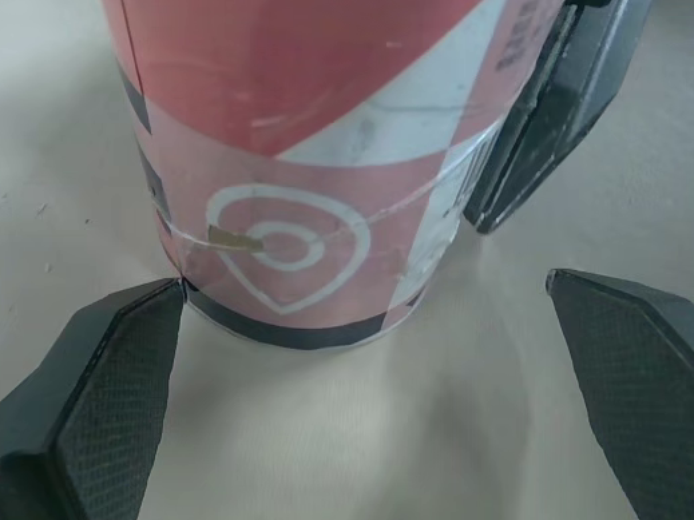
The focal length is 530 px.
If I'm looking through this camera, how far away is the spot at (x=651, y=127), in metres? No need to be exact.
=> 0.15 metres
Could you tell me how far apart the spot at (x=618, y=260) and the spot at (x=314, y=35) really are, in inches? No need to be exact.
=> 4 inches
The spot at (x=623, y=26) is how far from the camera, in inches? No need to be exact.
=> 4 inches
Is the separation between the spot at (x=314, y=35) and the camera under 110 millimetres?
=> Yes
